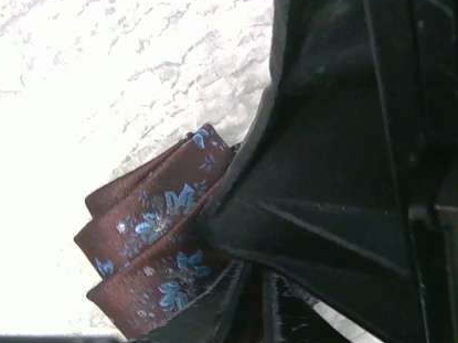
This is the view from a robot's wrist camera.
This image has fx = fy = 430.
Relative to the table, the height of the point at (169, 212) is 0.04 metres.
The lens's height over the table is 0.18 metres.
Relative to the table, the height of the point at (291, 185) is 0.09 metres.
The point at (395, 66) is 0.14 metres above the table.
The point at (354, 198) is 0.10 metres above the table.
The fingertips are 0.04 metres off the table.
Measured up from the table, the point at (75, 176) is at 0.00 metres.
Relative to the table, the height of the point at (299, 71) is 0.12 metres.
